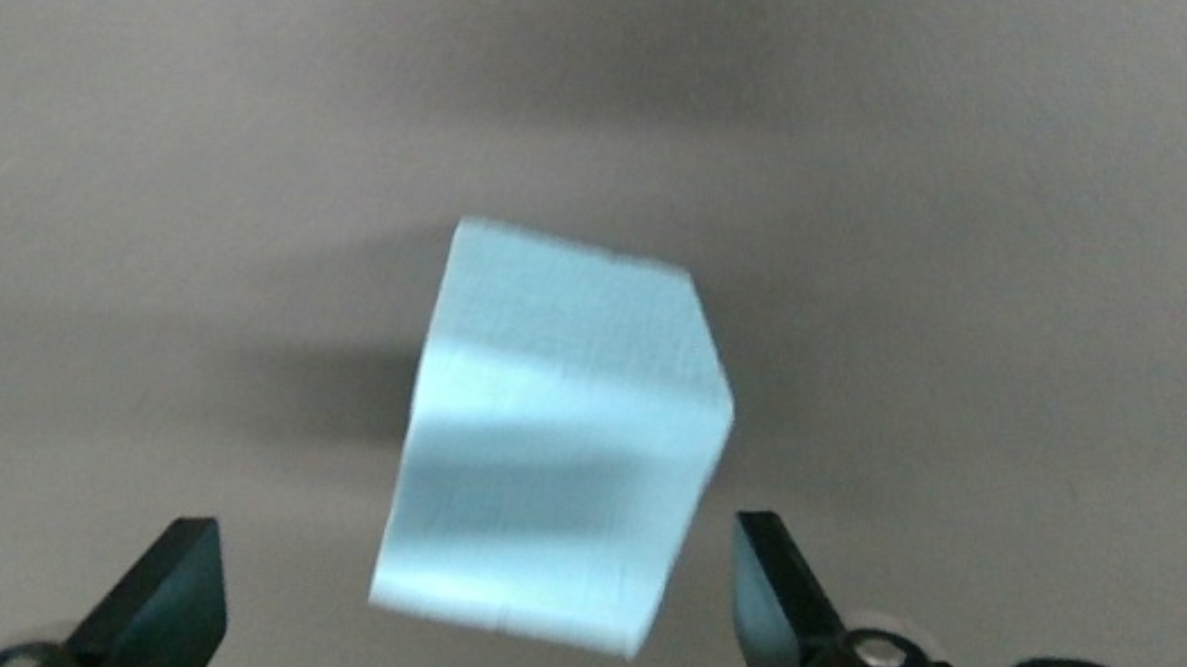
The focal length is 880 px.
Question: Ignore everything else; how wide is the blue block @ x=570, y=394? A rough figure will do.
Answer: I'd estimate 5 centimeters.

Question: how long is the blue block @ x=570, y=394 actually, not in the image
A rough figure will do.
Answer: Around 8 centimeters, longest side.

